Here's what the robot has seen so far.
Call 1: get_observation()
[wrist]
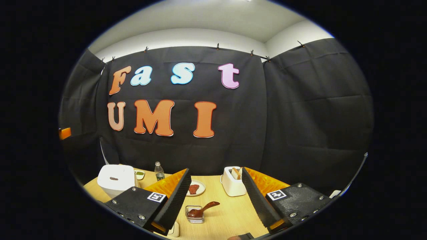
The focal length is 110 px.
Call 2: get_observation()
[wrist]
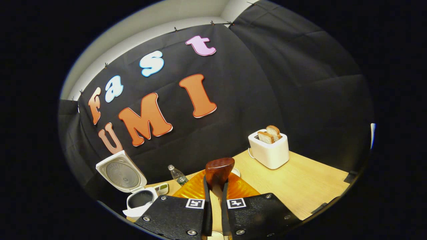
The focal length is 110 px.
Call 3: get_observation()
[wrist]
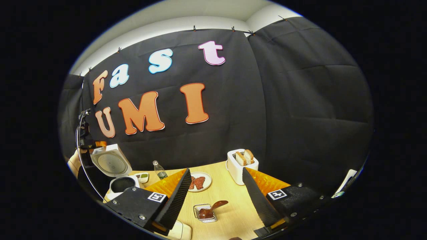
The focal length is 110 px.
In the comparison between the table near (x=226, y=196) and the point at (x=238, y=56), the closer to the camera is the table near (x=226, y=196).
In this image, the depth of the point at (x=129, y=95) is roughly 57.7 cm.
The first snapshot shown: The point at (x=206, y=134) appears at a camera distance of 81.1 cm.
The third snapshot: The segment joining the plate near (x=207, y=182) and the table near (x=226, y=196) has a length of 16.7 cm.
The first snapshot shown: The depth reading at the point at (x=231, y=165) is 85.2 cm.
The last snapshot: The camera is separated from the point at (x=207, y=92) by 69.9 cm.
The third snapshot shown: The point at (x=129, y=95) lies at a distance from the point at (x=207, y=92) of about 59.3 cm.
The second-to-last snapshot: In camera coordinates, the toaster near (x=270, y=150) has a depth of 36.6 cm.
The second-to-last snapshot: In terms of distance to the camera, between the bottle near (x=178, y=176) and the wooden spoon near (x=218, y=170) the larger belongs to the bottle.
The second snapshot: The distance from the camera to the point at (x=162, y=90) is 59.6 cm.
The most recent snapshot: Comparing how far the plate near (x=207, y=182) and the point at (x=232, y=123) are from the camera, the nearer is the plate near (x=207, y=182).
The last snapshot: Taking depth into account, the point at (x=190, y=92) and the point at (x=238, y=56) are 51.0 cm apart.
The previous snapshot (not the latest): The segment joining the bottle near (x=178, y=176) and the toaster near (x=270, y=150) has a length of 43.9 cm.
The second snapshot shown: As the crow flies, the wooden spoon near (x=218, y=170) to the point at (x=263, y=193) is 37.7 cm.
